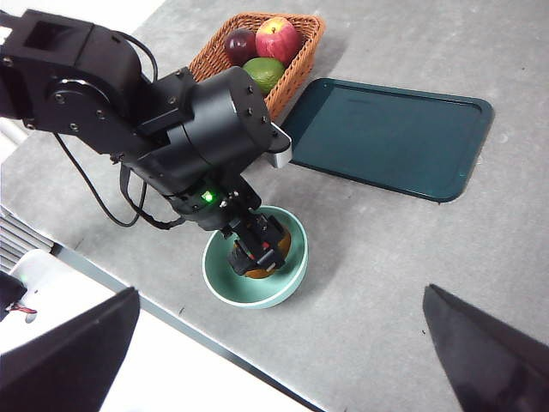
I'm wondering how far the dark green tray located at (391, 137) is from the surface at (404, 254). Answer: ~16.9 cm
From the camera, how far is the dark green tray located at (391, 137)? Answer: ~51.3 cm
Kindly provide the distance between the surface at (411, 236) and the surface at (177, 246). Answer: ~29.9 cm
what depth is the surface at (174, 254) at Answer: ~51.4 cm
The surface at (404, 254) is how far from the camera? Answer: ~42.5 cm
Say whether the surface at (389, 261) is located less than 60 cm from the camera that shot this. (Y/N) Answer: Y
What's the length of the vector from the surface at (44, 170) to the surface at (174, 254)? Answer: ~36.2 cm
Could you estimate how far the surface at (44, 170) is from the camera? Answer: ~69.8 cm
